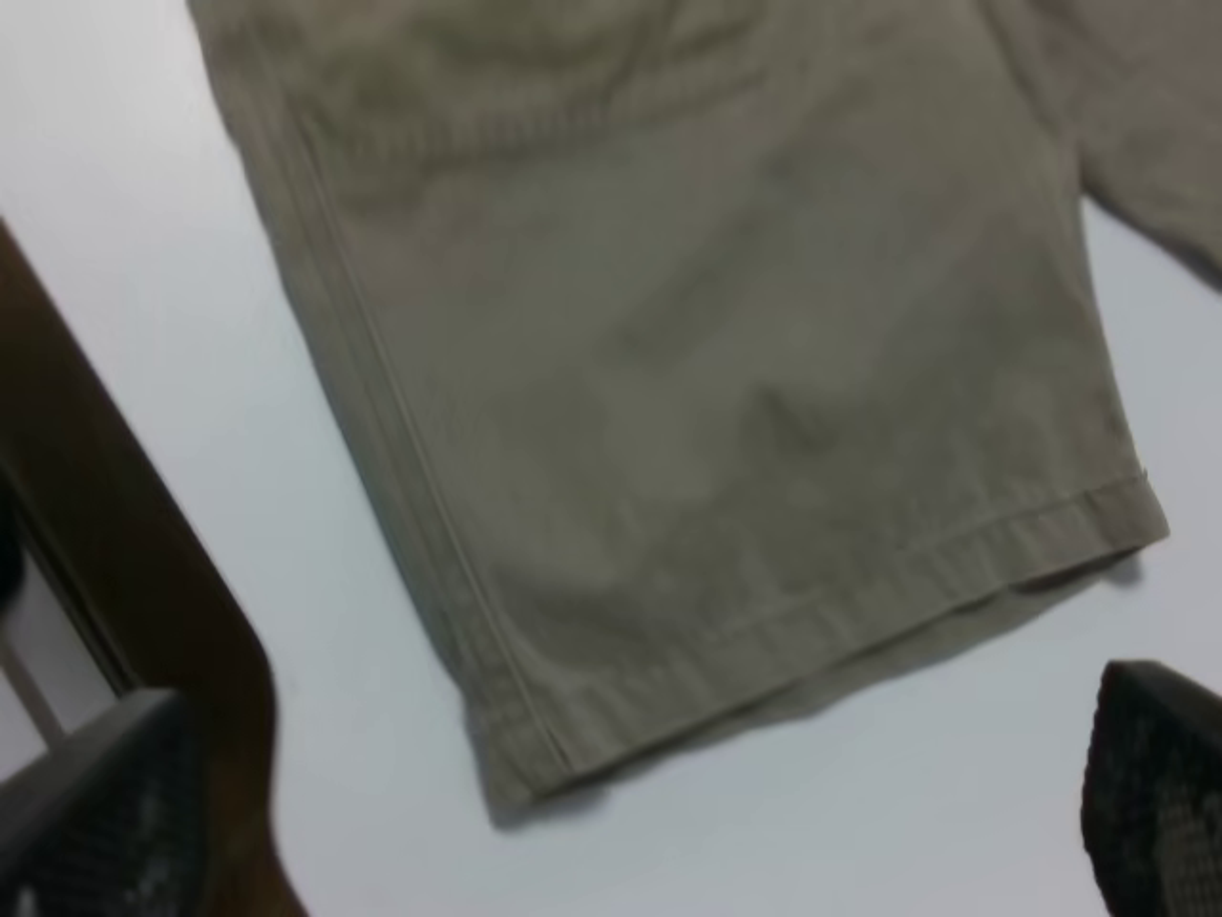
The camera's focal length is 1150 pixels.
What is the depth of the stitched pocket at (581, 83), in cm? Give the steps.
Actual size ≈ 13.8 cm
Endpoints: (289, 83), (749, 83)
Apparent size = 749 - 289 = 460 px
Depth = focal length · actual size / apparent size = 1150 · 13.8 / 460 = 34.5 cm
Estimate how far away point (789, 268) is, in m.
0.350
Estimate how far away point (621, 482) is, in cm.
33.1
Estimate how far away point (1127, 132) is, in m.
0.396
